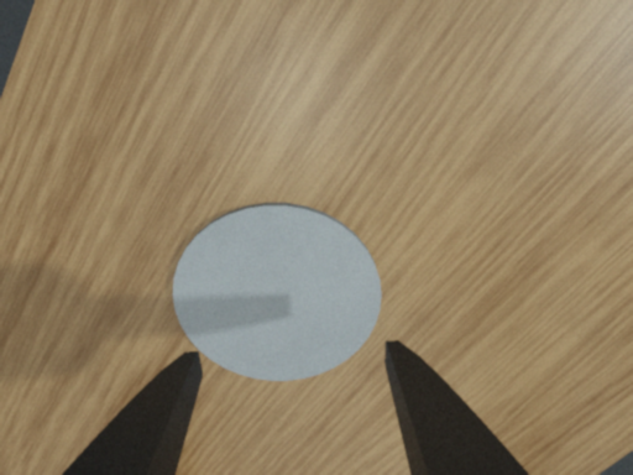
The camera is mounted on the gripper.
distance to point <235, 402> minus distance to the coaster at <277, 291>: 0.033 m.
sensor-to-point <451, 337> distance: 0.202 m.
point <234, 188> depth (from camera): 0.166 m.
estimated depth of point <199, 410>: 0.218 m.
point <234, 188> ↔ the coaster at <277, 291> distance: 0.050 m.
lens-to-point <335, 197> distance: 0.169 m.
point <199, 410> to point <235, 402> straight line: 0.020 m.
